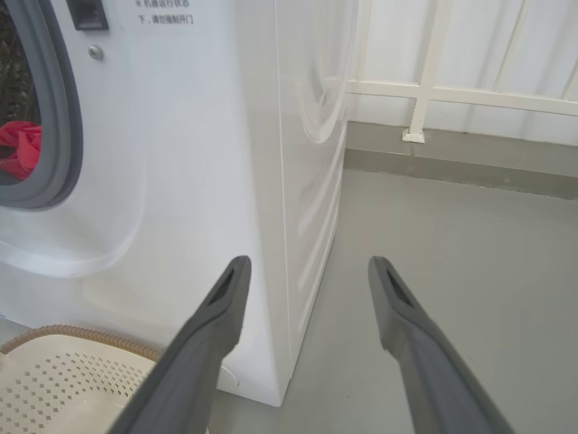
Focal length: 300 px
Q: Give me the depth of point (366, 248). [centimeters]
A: Its depth is about 64.0 cm.
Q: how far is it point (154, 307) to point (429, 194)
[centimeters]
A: They're about 71.7 cm apart.
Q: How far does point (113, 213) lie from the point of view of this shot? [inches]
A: About 10.2 in.
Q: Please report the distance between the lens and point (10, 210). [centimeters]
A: Depth: 31.9 cm.
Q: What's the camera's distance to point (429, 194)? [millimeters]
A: That's 783 mm.
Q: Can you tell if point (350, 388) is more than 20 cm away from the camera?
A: yes
